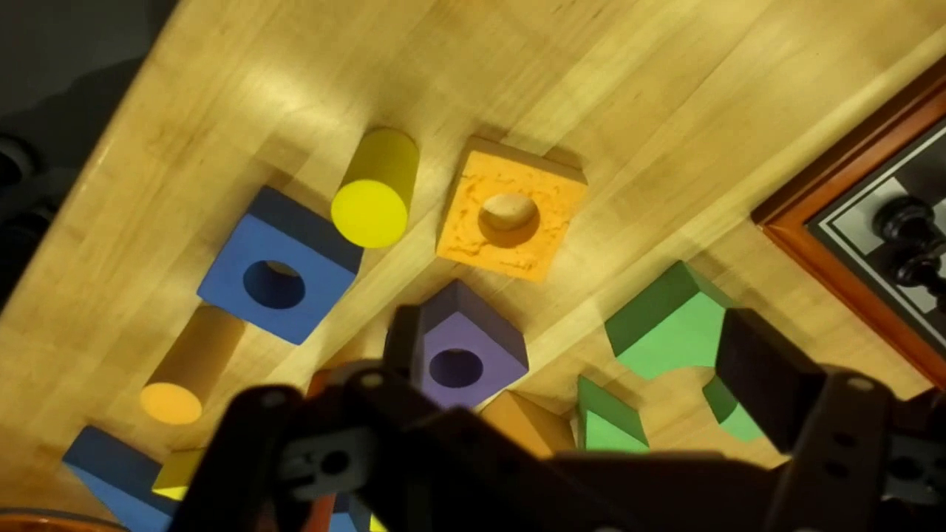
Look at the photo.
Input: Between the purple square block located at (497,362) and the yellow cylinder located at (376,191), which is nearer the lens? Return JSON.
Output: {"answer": "yellow cylinder"}
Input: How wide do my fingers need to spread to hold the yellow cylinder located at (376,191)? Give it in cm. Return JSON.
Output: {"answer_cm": 3.6}
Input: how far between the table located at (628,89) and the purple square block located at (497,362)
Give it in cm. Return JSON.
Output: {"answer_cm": 19.3}
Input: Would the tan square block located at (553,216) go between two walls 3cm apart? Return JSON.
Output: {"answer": false}
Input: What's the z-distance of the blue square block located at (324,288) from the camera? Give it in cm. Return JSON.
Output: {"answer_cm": 33.8}
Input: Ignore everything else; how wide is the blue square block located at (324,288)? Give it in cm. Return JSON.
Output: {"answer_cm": 7.4}
